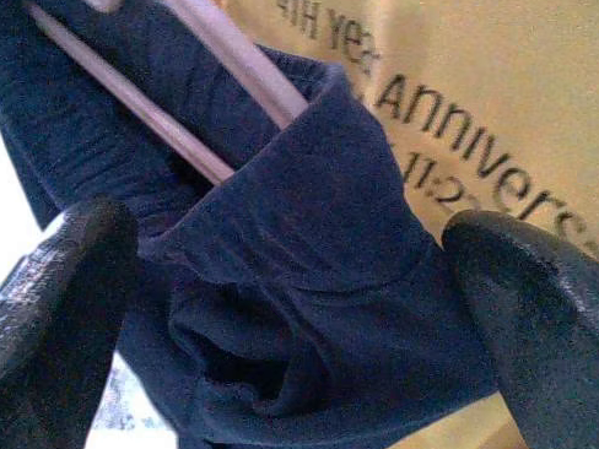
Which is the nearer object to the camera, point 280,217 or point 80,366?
point 80,366

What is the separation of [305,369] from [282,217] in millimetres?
53

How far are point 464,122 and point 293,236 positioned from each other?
0.600 feet

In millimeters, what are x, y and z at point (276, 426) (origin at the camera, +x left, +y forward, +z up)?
(7, 139, -56)

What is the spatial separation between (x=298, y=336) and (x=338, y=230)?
0.04 m

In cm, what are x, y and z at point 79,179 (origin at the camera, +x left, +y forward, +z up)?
(7.3, 15.9, 1.5)

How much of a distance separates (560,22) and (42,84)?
0.19 metres

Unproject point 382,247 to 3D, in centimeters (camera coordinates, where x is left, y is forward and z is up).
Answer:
(-1.6, 9.8, -0.4)

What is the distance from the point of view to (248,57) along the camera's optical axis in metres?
0.09

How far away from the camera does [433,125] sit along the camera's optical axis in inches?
10.40

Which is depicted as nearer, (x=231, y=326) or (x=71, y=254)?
(x=71, y=254)

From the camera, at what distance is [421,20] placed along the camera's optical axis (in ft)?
0.78

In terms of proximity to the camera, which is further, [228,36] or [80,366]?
[228,36]

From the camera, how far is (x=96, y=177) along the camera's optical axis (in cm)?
15.8

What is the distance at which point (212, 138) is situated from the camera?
0.445ft

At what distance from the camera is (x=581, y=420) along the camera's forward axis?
0.07 metres

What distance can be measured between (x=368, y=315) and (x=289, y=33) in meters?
0.25

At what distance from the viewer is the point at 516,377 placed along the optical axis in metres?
0.08

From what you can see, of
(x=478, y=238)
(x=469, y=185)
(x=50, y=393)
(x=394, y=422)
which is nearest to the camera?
(x=50, y=393)

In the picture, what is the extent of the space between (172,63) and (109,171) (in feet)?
0.15

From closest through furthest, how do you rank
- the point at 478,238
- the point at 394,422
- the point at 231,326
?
the point at 478,238 → the point at 394,422 → the point at 231,326

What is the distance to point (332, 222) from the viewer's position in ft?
0.32

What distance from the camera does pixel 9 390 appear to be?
5.6 cm
